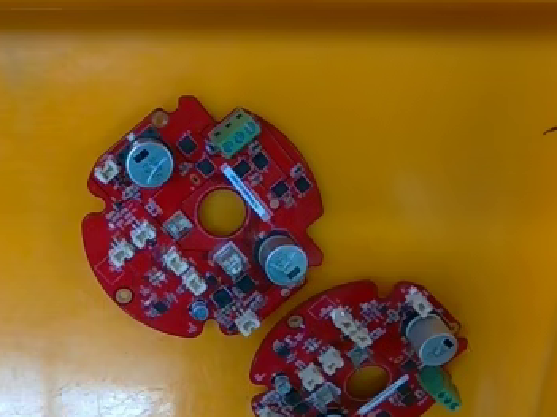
the circuit board @ (153, 248) physical width (m) = 0.090
the circuit board @ (153, 248) depth estimate (m) = 0.238
